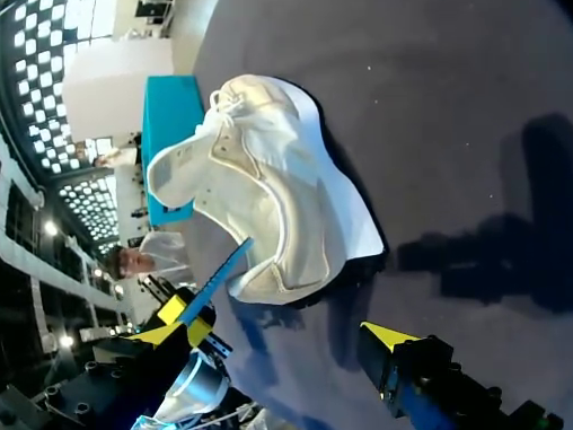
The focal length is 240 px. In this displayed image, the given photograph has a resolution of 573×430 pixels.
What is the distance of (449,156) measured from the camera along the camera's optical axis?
133mm

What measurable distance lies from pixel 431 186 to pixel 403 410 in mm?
144

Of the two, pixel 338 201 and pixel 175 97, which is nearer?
pixel 338 201

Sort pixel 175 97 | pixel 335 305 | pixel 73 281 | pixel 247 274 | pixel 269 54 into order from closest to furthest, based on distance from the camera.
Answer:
pixel 247 274
pixel 335 305
pixel 269 54
pixel 175 97
pixel 73 281

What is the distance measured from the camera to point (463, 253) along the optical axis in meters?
0.132

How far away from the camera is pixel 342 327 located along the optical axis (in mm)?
239

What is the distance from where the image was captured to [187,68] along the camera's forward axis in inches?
137.31

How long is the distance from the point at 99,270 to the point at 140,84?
17.166 ft

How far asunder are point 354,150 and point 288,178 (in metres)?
0.076

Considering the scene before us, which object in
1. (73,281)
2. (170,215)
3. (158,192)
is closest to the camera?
(158,192)

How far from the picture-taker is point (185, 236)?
2.938 ft

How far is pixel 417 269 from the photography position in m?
0.164

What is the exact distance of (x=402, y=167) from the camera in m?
0.167

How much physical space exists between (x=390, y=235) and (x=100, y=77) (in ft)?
18.845

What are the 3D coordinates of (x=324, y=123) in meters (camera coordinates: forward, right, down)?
(0.226, 0.038, -0.093)

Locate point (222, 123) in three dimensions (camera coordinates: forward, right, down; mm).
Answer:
(190, -54, -80)

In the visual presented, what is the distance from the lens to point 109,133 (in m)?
4.611

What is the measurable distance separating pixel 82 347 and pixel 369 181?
755.6 centimetres

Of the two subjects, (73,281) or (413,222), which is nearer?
(413,222)

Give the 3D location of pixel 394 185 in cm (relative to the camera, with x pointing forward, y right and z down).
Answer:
(17.5, 8.6, -2.5)

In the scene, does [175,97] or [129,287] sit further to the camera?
[129,287]

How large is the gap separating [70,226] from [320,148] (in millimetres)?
7760

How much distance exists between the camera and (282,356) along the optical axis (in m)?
0.364
